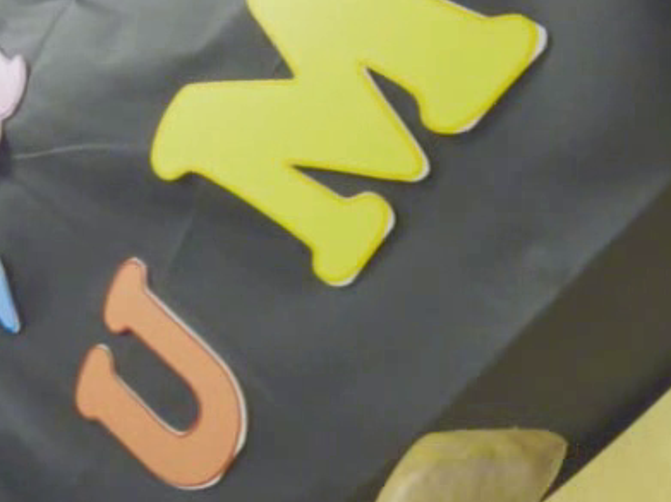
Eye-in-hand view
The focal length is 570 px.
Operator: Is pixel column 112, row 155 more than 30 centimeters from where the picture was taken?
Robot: yes
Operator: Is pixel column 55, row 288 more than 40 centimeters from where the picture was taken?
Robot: yes
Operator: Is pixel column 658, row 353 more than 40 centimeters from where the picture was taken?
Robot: yes
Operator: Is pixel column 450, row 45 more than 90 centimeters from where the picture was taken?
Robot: no
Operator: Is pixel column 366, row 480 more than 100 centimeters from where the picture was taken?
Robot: no
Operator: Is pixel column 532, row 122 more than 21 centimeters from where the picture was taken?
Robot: yes
